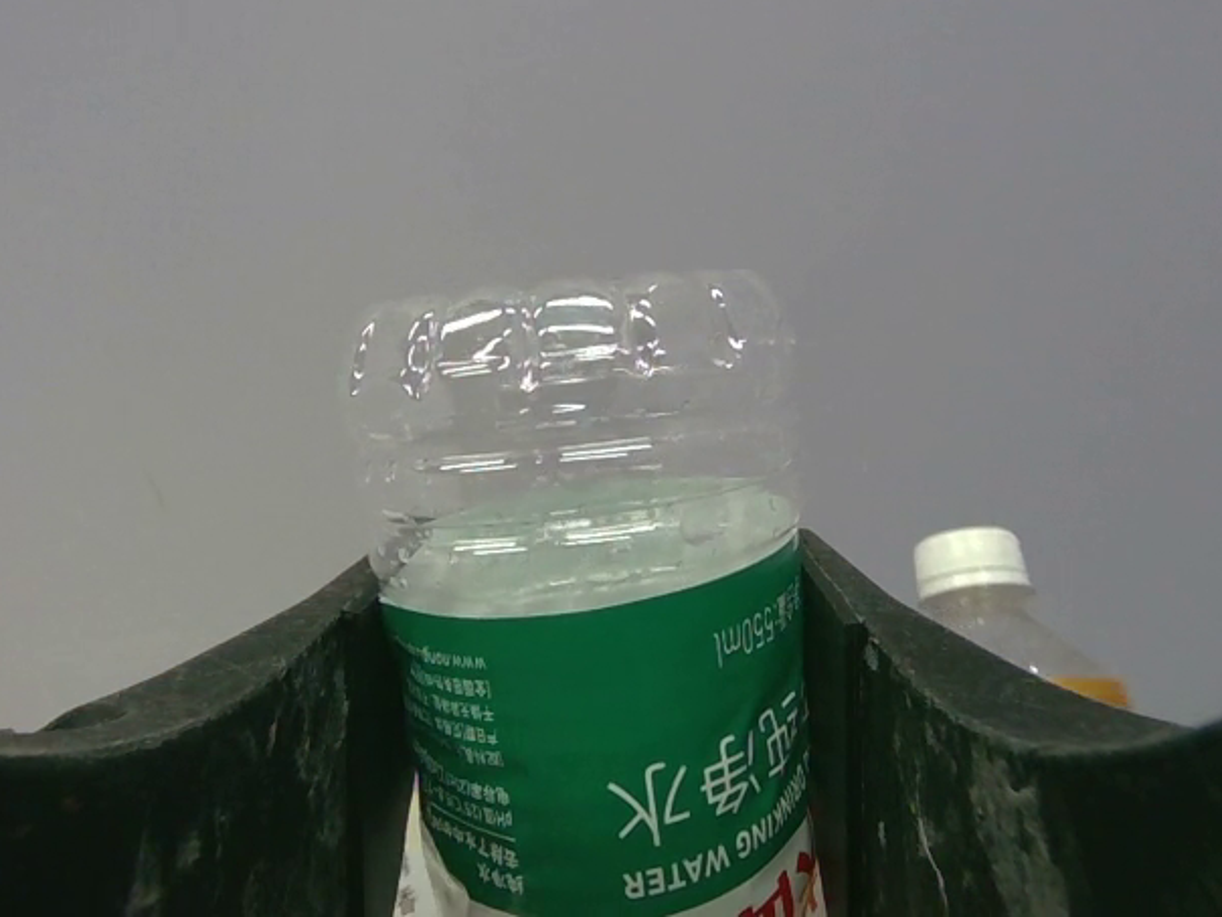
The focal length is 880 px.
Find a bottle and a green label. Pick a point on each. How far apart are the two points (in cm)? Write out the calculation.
Bottle: at (561, 796), depth: about 9.7 cm
Green label: at (607, 723), depth: about 9.6 cm
Gap across the image: about 1.0 cm
Depth gap = 9.7 - 9.6 = 0.1 cm
Total distance = sqrt(gap across the image^2 + depth gap^2) = sqrt(1.0^2 + 0.1^2) = 1.0 cm
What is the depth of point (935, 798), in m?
0.066
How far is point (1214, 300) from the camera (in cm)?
35.8
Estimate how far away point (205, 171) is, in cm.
33.5
